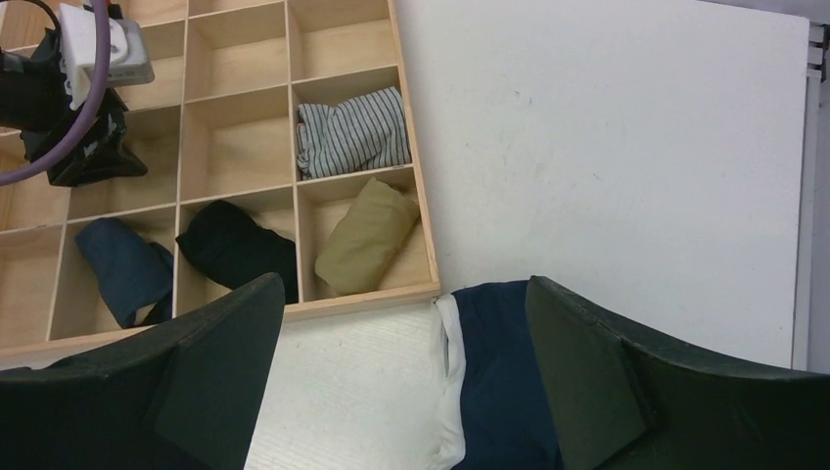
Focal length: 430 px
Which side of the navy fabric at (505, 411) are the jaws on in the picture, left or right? Left.
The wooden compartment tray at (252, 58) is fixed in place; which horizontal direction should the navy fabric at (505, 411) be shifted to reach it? Left.
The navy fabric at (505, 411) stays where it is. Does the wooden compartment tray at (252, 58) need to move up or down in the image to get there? Down.
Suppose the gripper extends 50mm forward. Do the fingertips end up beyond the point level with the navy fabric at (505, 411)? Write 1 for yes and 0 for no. 1
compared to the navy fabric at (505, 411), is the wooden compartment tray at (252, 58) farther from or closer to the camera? Farther.
